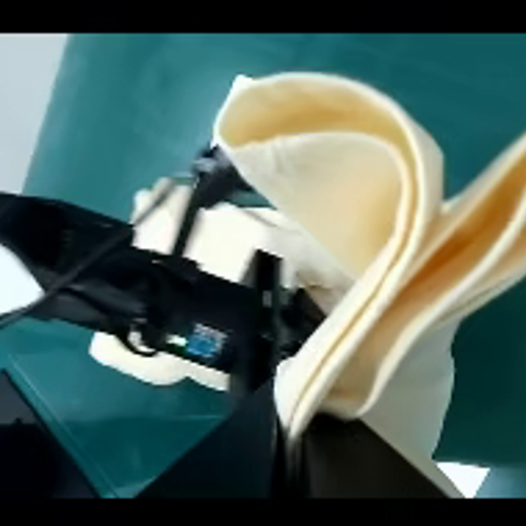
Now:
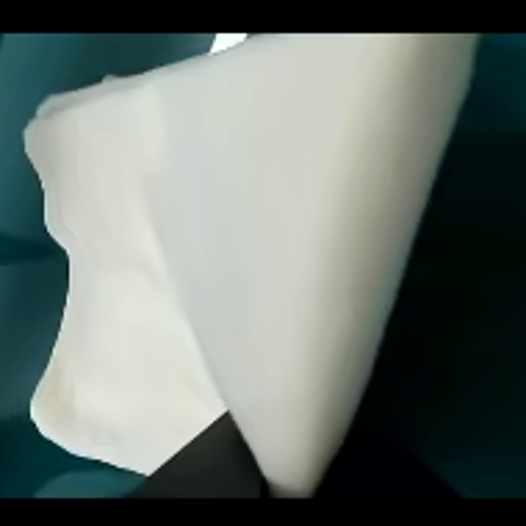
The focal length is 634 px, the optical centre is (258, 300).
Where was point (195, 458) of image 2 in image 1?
on the gripper
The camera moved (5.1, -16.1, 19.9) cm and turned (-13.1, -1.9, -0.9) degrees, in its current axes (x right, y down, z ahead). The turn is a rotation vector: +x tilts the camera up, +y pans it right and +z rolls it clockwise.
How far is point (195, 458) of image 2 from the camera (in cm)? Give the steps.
Match in image 1: it moves with the camera, so can't triangulate
Estimated depth: about 11.7 cm
